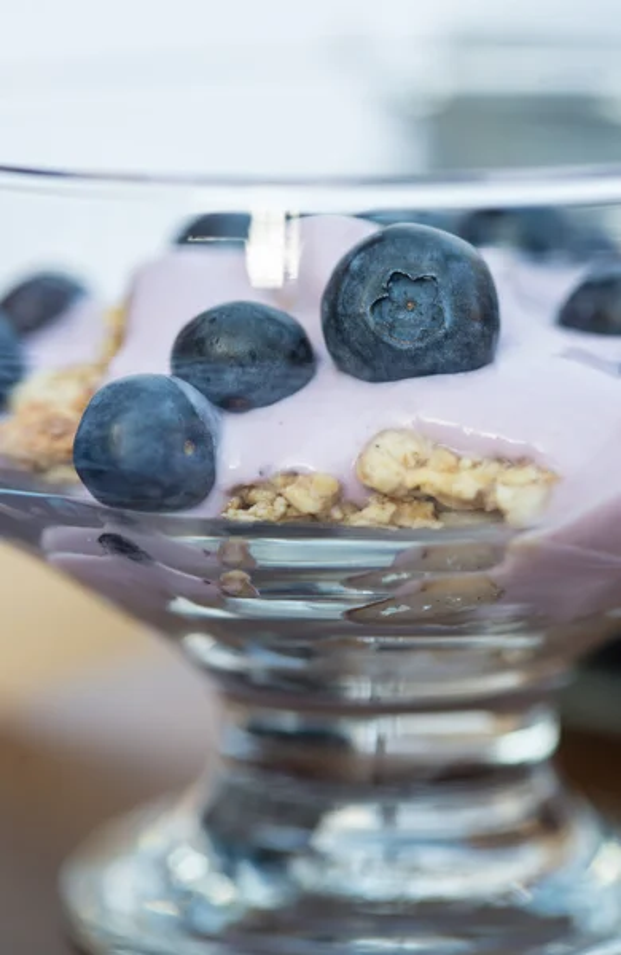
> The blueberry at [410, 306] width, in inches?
0.6 in
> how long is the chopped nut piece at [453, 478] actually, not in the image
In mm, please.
15 mm
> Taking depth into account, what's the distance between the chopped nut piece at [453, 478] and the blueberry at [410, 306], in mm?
16 mm
